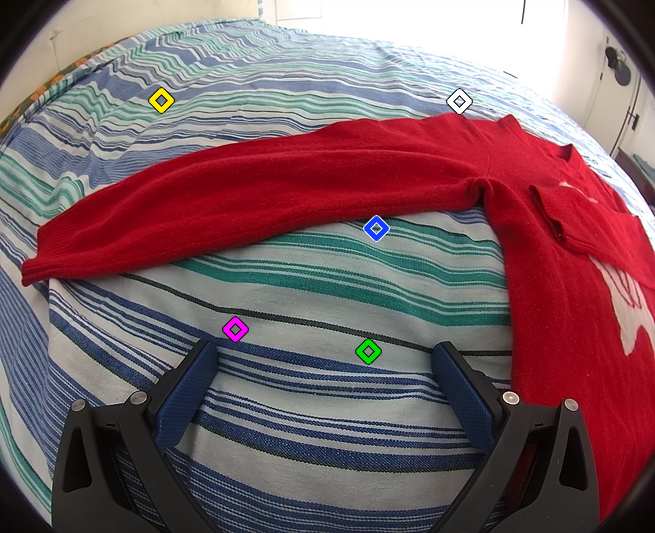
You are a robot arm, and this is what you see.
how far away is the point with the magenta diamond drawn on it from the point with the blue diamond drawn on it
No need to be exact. 8 centimeters.
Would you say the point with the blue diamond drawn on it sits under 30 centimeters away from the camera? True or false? True.
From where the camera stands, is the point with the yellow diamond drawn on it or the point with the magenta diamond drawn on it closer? The point with the magenta diamond drawn on it.
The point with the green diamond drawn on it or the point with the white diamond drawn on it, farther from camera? The point with the white diamond drawn on it.
